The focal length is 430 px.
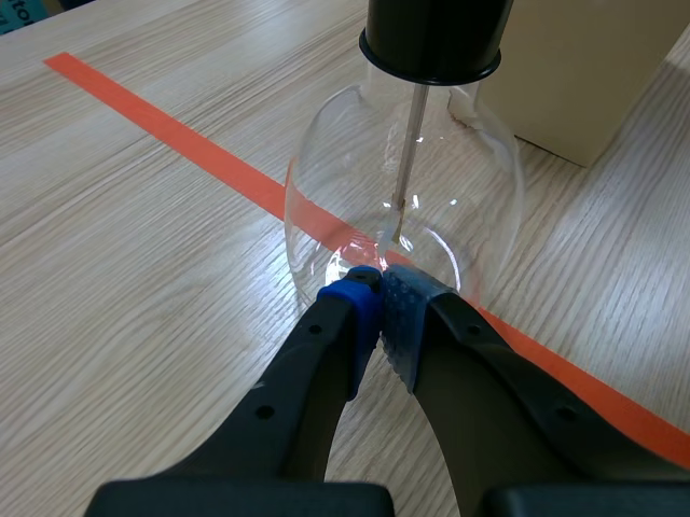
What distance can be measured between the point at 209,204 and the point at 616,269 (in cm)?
22.2

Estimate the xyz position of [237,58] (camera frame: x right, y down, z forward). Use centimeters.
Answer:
(-8.5, -16.1, 32.4)

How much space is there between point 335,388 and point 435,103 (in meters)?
0.08

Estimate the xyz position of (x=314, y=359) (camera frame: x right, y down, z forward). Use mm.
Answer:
(-7, 18, 81)

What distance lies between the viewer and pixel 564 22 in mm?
219

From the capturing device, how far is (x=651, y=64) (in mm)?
208

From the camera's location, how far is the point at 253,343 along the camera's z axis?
191 mm

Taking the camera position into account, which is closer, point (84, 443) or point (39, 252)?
point (84, 443)

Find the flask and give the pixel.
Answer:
(404, 194)

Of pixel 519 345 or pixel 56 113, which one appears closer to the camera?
pixel 519 345

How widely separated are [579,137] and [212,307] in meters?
0.23

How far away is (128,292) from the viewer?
0.674ft

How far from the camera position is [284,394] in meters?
0.07

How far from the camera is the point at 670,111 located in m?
0.30

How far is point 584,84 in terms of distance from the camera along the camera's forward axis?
0.762 feet

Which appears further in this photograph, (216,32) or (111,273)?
(216,32)

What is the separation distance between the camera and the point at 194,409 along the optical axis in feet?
0.57
